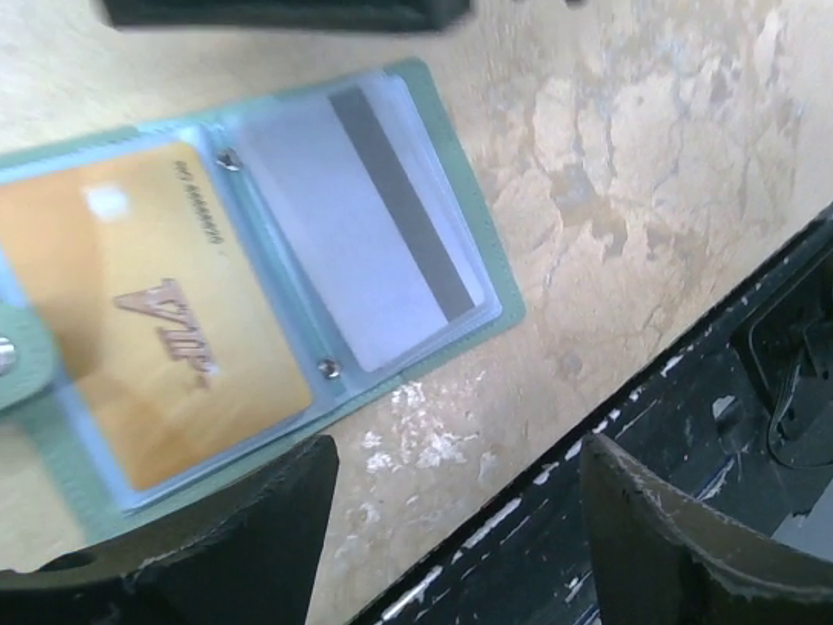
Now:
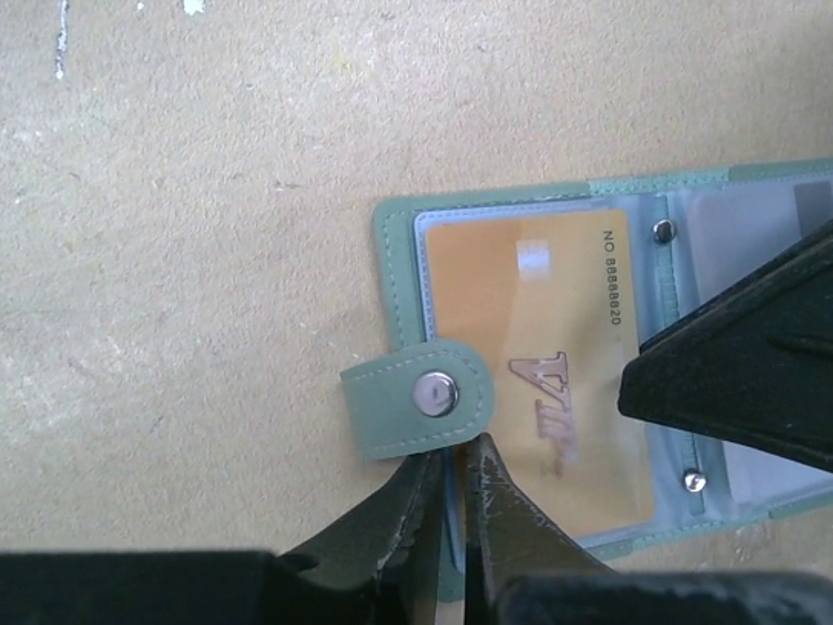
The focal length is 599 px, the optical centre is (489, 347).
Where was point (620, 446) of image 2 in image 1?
[243, 346]
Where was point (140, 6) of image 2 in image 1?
out of view
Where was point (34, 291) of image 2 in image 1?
out of view
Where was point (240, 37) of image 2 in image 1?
out of view
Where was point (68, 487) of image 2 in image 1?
out of view
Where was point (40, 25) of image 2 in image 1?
out of view
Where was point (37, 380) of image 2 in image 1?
out of view
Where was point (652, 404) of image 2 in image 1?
moved
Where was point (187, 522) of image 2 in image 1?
out of view
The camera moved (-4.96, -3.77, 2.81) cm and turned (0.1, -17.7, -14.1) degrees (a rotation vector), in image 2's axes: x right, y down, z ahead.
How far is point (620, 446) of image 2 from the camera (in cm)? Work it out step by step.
Same point in image 1: (243, 346)
Lens distortion: small
Corrected for the turn = (243, 346) rotated by (-0.1, 17.7, 14.1) degrees = (446, 313)
Disparity in x = 446 - 620 = -174 px
Pixels from centre = 446 - 489 = -43 px
Depth = (focal length · move right - pixels from centre · move ahead) / disparity = (599 · (-4.96) - (-43) · 2.81) / (-174) = (-2971.04 - (-120.83)) / (-174) = -2850.21 / (-174) = 16.4 cm
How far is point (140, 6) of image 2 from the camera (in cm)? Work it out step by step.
Same point in image 1: out of view, so can't triangulate
Estimated depth ≈ 13.4 cm
